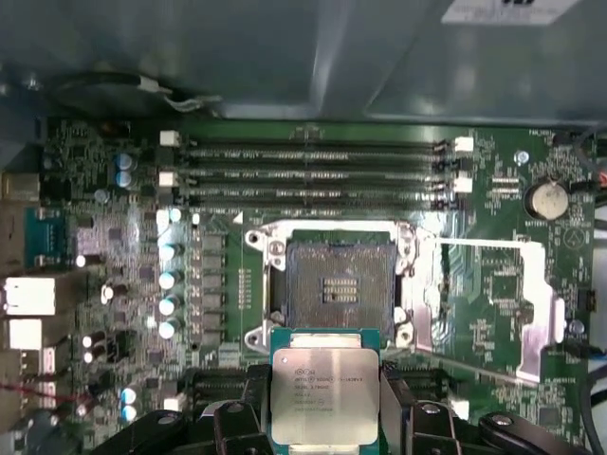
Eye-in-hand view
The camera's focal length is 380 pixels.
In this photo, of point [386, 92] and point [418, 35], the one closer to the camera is point [418, 35].
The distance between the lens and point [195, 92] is seventeen centimetres.
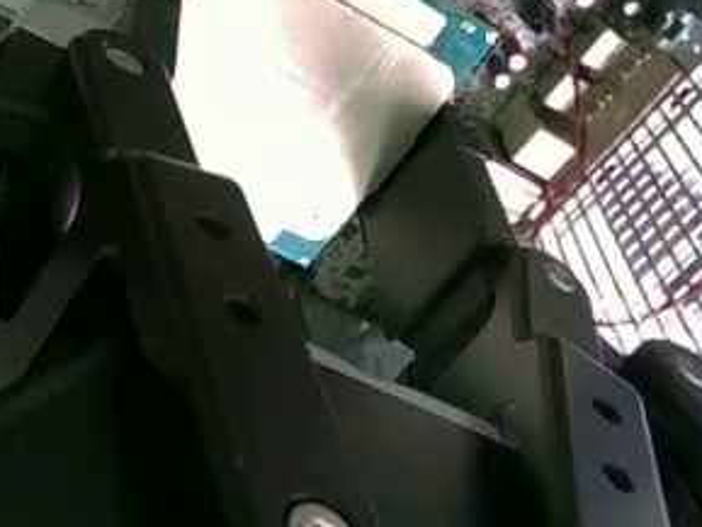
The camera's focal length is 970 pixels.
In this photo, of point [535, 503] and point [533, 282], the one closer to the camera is point [535, 503].
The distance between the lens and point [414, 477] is eight centimetres.
